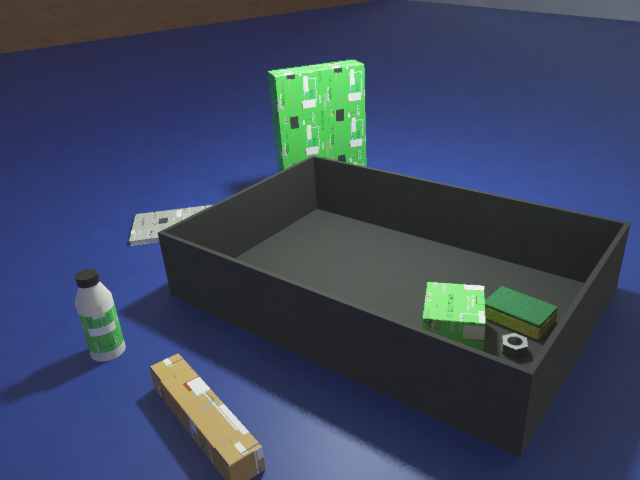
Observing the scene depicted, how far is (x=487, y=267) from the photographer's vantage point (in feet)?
3.286

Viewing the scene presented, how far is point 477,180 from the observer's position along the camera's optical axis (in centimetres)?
134.1

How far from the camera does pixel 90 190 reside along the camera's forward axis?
1.425 m

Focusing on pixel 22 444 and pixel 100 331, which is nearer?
pixel 22 444

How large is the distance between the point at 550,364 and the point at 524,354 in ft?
0.460

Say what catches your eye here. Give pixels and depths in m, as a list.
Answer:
- nut (514, 346): 0.789 m
- box (456, 312): 0.791 m

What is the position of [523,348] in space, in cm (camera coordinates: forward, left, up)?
(78.7, -27.3, -14.6)

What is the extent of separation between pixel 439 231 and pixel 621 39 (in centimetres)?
215.4

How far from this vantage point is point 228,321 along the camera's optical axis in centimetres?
90.9

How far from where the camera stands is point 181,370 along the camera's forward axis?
0.759 metres

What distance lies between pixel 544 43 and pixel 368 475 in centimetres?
254.3

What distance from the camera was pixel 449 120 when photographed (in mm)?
1750

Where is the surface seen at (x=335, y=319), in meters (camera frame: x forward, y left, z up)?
(0.749, -0.020, -0.102)

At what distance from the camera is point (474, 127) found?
1.678m

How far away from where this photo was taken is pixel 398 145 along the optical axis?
158.1 centimetres

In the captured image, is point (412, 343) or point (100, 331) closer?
point (412, 343)

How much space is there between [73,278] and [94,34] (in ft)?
9.790
